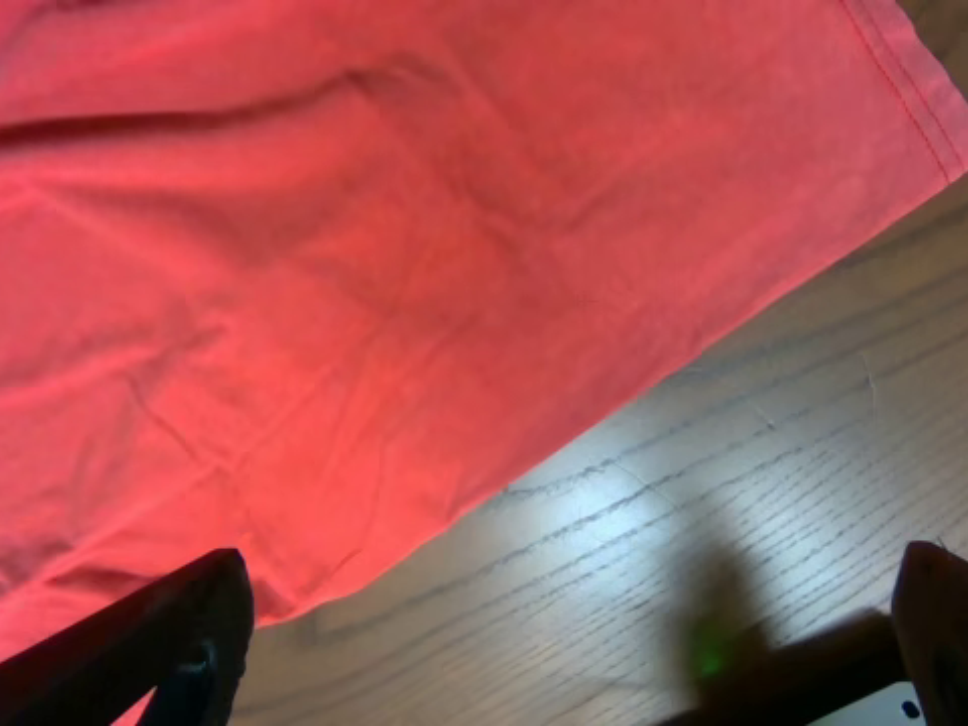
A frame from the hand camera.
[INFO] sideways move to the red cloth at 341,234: Left 10.2 centimetres.
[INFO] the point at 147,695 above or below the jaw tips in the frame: Below.
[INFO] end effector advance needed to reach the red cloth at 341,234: 21.6 centimetres.
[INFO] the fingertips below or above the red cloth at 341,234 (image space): Below.
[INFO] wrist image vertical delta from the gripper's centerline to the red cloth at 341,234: Up 0.1 centimetres.
